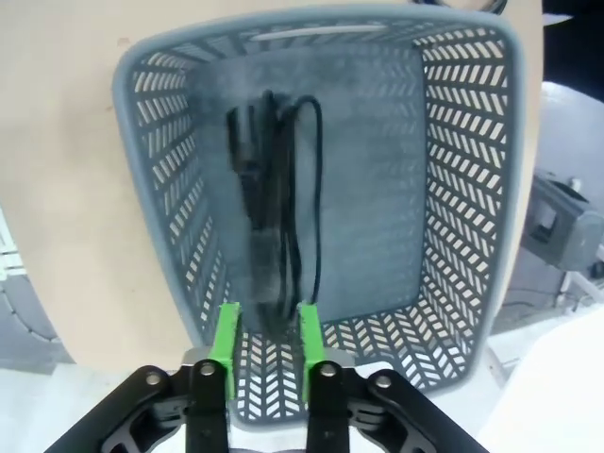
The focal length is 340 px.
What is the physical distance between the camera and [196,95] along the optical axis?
259 mm

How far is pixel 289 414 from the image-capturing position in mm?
282

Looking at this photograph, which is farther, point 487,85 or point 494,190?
point 494,190

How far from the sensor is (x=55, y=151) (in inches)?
10.04

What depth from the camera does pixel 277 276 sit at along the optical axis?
0.339 meters

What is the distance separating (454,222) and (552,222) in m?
1.328

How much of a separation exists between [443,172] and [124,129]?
0.810 ft

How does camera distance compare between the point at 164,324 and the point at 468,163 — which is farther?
the point at 164,324

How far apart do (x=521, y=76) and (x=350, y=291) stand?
0.269 metres

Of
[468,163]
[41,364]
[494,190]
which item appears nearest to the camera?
[494,190]

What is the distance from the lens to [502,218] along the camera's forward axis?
0.208 m

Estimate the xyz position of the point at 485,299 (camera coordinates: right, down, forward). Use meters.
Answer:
(0.145, 0.053, 0.244)

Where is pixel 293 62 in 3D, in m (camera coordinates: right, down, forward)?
(-0.008, -0.138, 0.256)

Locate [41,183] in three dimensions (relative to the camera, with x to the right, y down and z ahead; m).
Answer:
(-0.256, -0.048, 0.262)

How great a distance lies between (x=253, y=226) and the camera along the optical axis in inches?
12.36

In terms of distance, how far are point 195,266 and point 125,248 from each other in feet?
0.428

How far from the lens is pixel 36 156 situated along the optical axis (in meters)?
0.251

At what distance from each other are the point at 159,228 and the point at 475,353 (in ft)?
0.891

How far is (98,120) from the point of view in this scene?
0.254 m

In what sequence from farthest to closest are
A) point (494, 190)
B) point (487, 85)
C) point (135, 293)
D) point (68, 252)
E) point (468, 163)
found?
point (135, 293) → point (68, 252) → point (468, 163) → point (494, 190) → point (487, 85)

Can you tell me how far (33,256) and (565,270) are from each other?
1671 mm

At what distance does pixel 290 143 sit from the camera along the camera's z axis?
0.283 meters

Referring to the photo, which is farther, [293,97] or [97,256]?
[97,256]
